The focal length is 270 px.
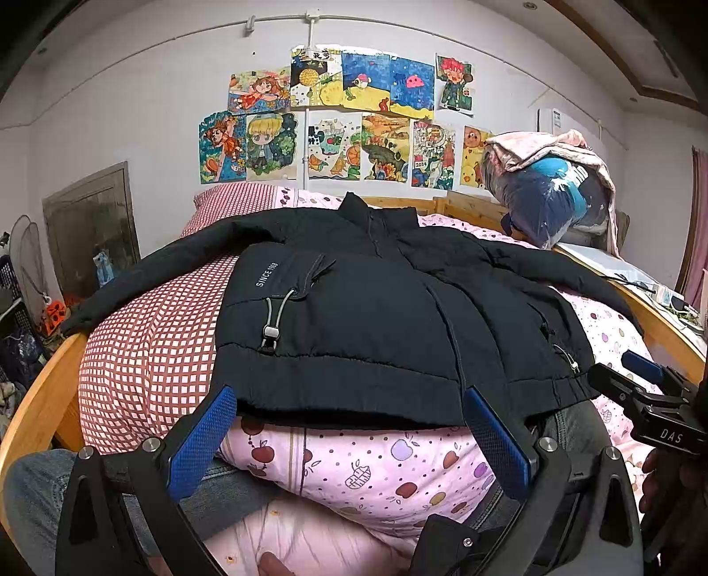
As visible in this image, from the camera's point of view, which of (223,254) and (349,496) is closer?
(349,496)

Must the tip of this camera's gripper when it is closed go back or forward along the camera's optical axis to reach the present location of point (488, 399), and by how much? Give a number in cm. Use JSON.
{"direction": "back", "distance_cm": 4.0}

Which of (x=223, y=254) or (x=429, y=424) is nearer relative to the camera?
(x=429, y=424)

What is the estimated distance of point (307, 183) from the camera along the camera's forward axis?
1.231 metres

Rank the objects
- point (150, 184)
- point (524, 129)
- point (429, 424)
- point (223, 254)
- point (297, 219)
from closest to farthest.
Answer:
1. point (429, 424)
2. point (223, 254)
3. point (297, 219)
4. point (150, 184)
5. point (524, 129)

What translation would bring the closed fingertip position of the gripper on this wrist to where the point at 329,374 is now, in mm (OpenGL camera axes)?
(-14, -12, -60)

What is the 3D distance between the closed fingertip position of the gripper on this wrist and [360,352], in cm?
7.5

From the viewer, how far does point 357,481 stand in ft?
0.621

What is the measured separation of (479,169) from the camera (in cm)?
130.5

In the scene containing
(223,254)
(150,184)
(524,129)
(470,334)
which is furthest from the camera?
(524,129)

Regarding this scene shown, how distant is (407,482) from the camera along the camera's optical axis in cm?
19.2

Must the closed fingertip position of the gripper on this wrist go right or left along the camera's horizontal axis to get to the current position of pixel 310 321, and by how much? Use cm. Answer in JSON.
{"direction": "left", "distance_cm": 3.2}

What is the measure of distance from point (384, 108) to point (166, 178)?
1162 mm

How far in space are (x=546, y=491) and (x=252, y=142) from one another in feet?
4.680

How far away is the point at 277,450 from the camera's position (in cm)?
18.9

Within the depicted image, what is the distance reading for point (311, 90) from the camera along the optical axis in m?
0.988

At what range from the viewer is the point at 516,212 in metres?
0.729

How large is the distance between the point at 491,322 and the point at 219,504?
33.1 cm

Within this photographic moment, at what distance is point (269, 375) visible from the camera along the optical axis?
0.604 feet

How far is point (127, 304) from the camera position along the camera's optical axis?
0.896 ft

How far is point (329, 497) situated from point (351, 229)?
1.796 feet

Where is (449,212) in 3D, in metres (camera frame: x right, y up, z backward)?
(0.509, 0.491, -1.277)

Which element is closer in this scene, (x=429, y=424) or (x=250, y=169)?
(x=429, y=424)

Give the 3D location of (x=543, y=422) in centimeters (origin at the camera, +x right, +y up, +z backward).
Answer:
(21.4, -12.6, -22.7)

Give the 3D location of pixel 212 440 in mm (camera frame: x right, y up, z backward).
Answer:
(-51, -49, -83)

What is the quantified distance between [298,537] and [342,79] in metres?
1.562

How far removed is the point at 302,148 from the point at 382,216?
73.6 centimetres
